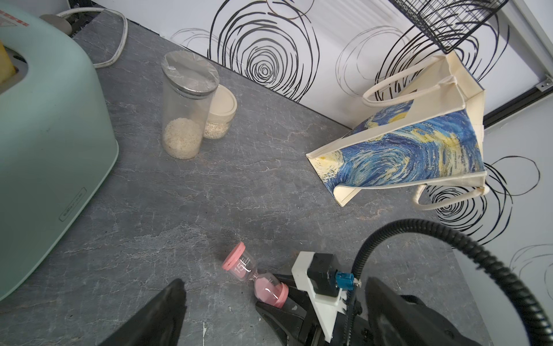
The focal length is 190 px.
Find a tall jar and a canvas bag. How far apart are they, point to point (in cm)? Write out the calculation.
Tall jar: at (191, 76), depth: about 24.5 cm
Canvas bag: at (417, 144), depth: about 37.3 cm
Gap in the image plane: about 38.7 cm
Depth gap = 37.3 - 24.5 = 12.8 cm
Straight-line distance = sqrt(gap in the image plane^2 + depth gap^2) = sqrt(38.7^2 + 12.8^2) = 40.8 cm
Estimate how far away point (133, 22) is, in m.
0.478
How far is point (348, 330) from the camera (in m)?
0.220
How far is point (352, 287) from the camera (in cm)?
19.4
